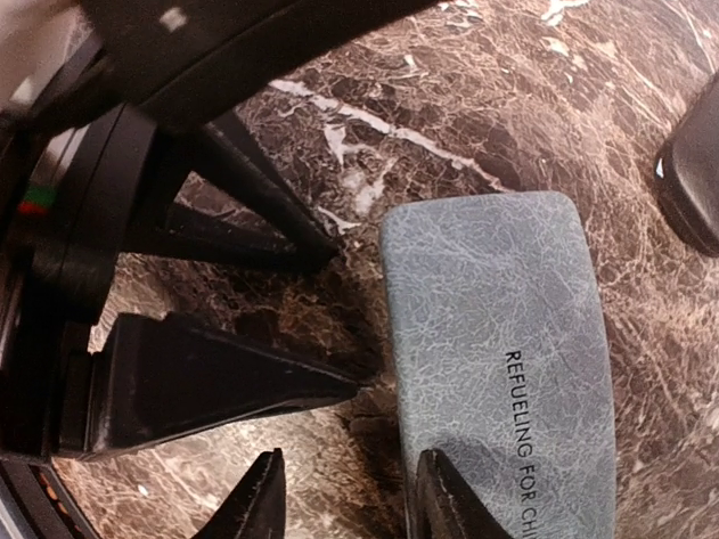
Which sits closer to the camera, the point at [521, 439] or the point at [599, 112], in this frame?
[1] the point at [599, 112]
[2] the point at [521, 439]
-> [2] the point at [521, 439]
Which sits closer to the camera, the point at [595, 416] or the point at [207, 52], in this frame?
[1] the point at [595, 416]
[2] the point at [207, 52]
-> [2] the point at [207, 52]
Which sits closer to the camera, the point at [128, 215] or the point at [491, 214], in this frame?
[1] the point at [491, 214]
[2] the point at [128, 215]
-> [2] the point at [128, 215]
Looking at this photo, what's the depth of the point at [630, 251]?
[1] 3.3 inches
[2] 5.5 inches
[3] 2.0 inches
-> [2] 5.5 inches
Could you tell me how far apart the point at [128, 215] and the point at [521, 439] really are?
[1] 1.2 inches
[2] 4.3 inches
[3] 2.3 inches
[4] 0.6 inches
-> [2] 4.3 inches
dist the point at [630, 251] to the point at [207, 52]?
[1] 6.7 inches
[2] 10.5 inches
[3] 4.3 inches
[4] 16.5 inches
-> [1] 6.7 inches
In three-dimensional space, how far apart are the point at [599, 112] and the point at [491, 214]?
[1] 4.3 inches
[2] 8.3 inches
-> [1] 4.3 inches
